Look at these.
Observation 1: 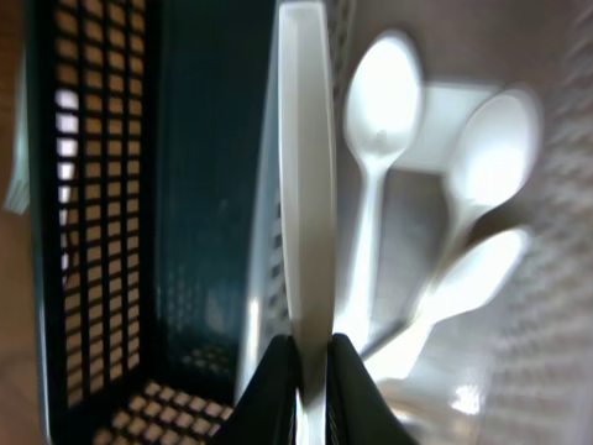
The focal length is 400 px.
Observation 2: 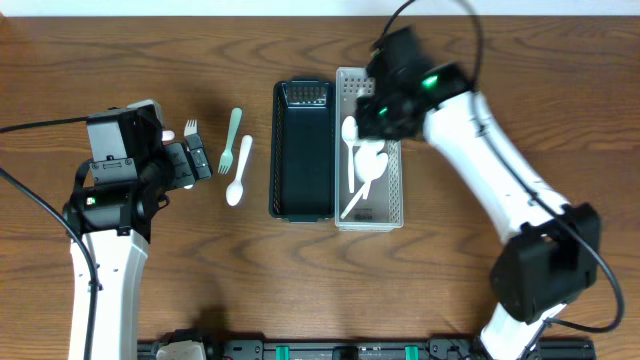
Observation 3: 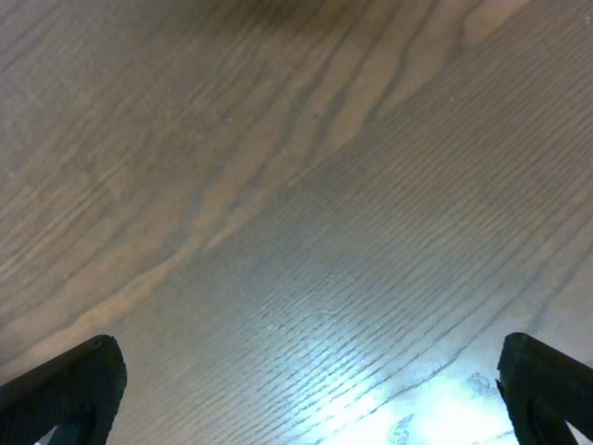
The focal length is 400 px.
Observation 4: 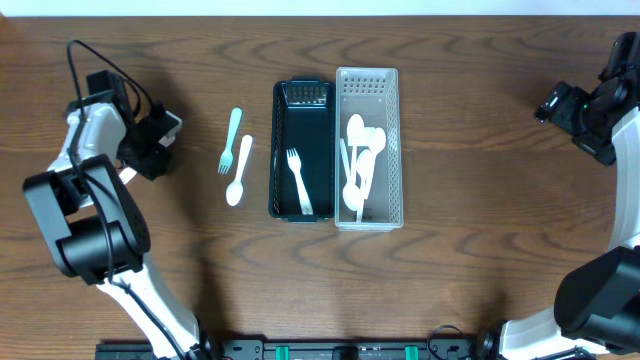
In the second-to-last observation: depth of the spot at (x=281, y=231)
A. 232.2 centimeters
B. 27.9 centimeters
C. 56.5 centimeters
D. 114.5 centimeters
B. 27.9 centimeters
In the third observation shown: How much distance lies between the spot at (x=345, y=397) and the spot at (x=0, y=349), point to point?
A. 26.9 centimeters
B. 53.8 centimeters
A. 26.9 centimeters
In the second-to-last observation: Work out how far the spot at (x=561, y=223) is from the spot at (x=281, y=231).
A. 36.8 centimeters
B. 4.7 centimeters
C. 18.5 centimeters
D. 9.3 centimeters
C. 18.5 centimeters
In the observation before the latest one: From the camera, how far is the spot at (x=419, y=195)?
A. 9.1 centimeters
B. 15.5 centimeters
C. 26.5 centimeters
C. 26.5 centimeters
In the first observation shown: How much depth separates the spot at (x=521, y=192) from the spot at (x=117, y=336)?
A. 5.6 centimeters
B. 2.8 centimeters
A. 5.6 centimeters
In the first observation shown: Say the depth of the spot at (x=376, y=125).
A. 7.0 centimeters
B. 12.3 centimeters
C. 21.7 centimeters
C. 21.7 centimeters
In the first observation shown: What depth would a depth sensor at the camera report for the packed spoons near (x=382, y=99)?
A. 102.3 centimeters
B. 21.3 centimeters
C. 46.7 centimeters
B. 21.3 centimeters
